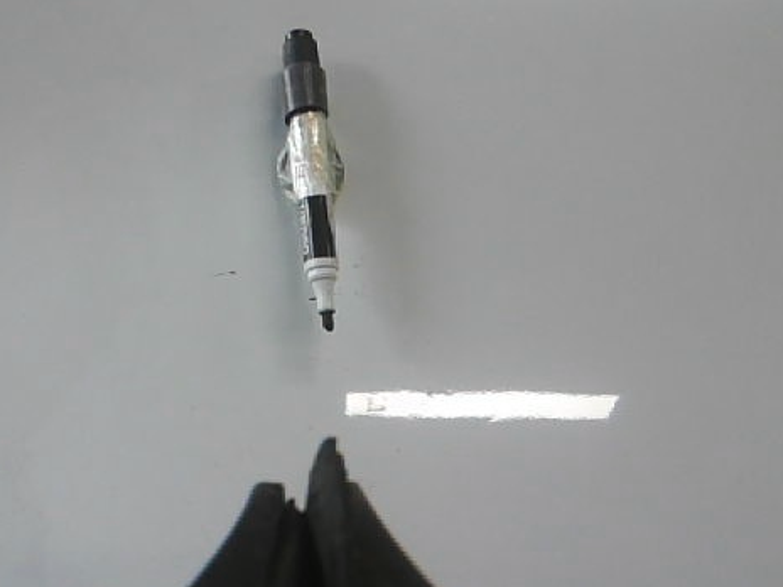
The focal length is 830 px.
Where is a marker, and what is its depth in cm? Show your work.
Position in the image: (311, 166)
Opposite edges: (310, 32), (310, 282)
Size in the image = 282 − 32 = 250 px
Real size ≈ 11.0 cm
Distance = focal length × real size / size in the image = 830 × 11.0 / 250 = 36.5 cm
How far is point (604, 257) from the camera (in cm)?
38.3
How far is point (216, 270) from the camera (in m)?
0.38
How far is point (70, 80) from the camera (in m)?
0.39
